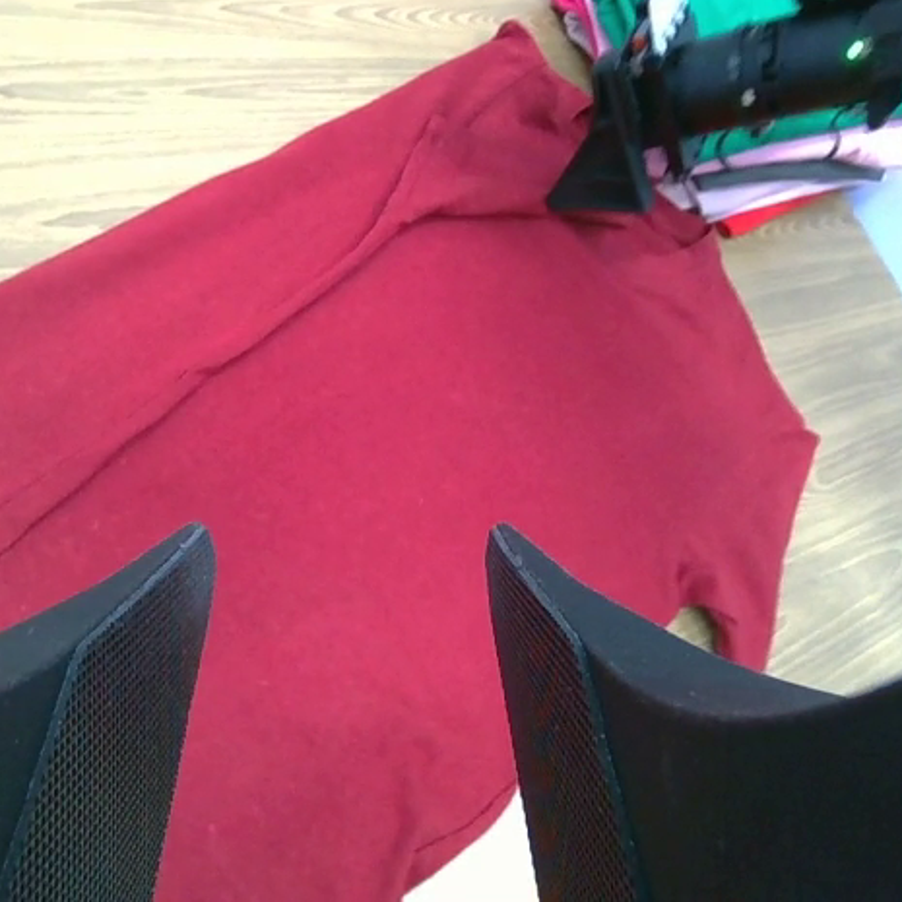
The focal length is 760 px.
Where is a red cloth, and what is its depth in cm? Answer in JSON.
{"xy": [348, 357], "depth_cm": 45.6}
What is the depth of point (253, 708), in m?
0.361
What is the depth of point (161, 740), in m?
0.113
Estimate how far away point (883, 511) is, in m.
0.592
